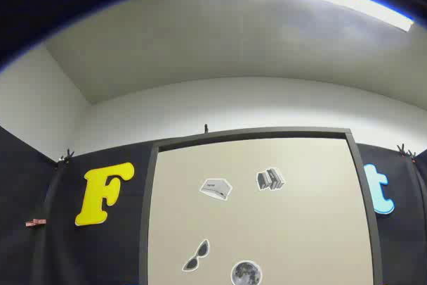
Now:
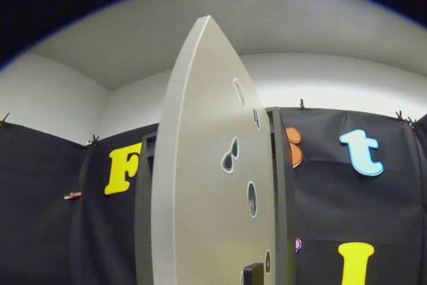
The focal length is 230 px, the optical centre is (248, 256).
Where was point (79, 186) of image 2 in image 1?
[45, 211]
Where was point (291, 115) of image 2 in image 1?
hidden
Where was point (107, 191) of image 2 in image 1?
[78, 221]
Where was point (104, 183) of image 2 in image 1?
[75, 210]
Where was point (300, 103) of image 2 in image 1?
hidden
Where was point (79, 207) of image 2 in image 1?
[42, 238]
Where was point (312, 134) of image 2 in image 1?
hidden
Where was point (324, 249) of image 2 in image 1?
out of view
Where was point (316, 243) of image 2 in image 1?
out of view
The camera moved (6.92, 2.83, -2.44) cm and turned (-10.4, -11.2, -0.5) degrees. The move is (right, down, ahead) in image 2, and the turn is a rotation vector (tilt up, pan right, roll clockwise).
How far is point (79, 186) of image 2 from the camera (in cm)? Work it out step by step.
Match in image 1: (45, 211)
Lens distortion: too large to triangulate
Estimated depth ≈ 100.1 cm
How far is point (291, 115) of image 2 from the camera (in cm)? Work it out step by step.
Match in image 1: hidden, so can't triangulate
Estimated depth ≈ 91.6 cm
